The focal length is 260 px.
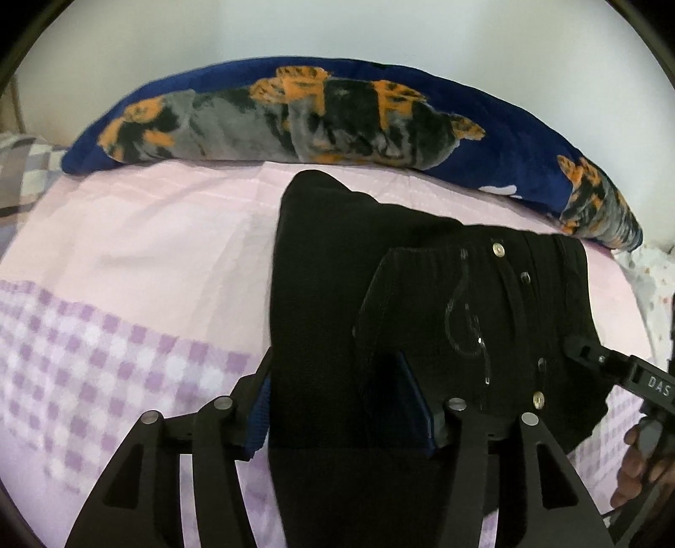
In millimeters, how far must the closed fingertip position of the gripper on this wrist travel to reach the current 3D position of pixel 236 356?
60

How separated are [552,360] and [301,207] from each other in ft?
0.66

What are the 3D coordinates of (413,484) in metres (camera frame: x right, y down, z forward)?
(0.034, 0.090, 0.087)

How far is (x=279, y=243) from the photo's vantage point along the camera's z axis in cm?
13.8

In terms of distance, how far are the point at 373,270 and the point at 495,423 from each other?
0.10 m

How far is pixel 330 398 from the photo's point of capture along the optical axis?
0.10 meters

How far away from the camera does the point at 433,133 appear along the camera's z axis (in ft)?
0.70

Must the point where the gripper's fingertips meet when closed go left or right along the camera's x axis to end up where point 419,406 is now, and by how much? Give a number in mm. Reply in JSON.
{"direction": "right", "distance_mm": 28}

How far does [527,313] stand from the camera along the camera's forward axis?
142 mm

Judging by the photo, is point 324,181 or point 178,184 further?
point 178,184

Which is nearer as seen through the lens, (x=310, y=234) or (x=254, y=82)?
(x=310, y=234)

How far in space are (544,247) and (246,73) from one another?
0.31m

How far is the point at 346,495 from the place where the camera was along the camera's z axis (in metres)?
0.09

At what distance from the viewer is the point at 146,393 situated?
0.11m

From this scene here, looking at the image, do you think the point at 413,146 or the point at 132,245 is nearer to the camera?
the point at 132,245

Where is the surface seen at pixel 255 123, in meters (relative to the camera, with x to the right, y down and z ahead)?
(-0.077, -0.151, 0.201)

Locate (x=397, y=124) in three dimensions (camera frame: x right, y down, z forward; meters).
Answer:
(0.057, -0.152, 0.209)

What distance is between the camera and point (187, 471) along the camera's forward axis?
0.10m

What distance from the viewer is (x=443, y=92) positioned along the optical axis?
204 mm

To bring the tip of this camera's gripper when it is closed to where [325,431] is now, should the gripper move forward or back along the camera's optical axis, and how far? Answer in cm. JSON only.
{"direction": "back", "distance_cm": 3.1}

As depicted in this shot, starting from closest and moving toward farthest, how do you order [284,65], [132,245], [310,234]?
[310,234] < [132,245] < [284,65]

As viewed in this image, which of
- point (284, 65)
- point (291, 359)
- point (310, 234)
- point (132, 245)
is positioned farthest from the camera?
point (284, 65)

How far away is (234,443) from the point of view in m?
0.06

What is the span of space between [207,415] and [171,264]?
0.451 ft

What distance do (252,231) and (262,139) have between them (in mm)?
102

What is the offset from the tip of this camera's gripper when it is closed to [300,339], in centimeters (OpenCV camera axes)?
(-1.7, -1.0, -1.4)

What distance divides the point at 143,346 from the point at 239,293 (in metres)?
0.08
